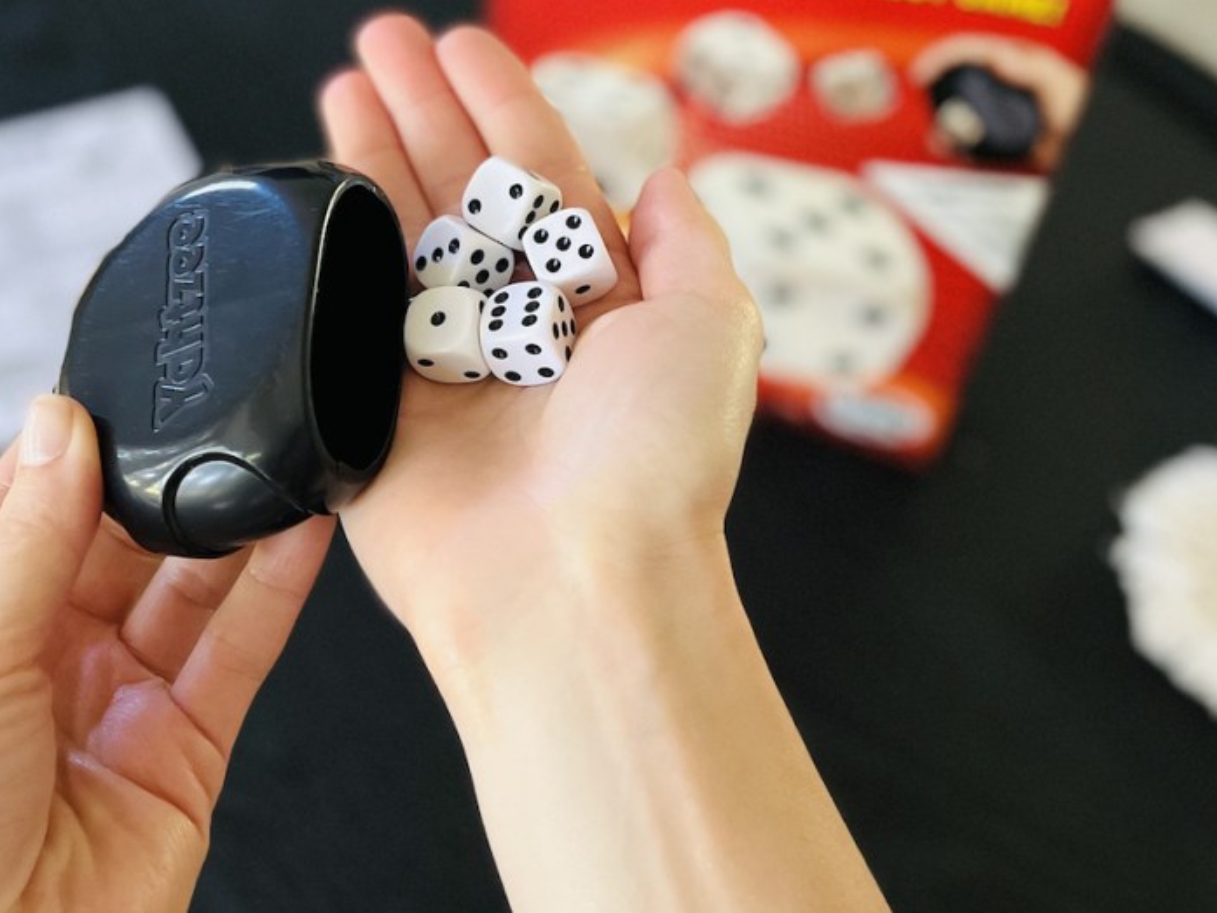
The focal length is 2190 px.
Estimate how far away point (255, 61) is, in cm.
81.9
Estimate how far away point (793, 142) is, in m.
0.652
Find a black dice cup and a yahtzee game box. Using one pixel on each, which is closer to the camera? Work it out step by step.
Black dice cup: at (241, 353), depth ≈ 51.9 cm
Yahtzee game box: at (819, 13), depth ≈ 62.3 cm
Comparison: 51.9 < 62.3
Closer: black dice cup
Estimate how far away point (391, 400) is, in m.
0.562
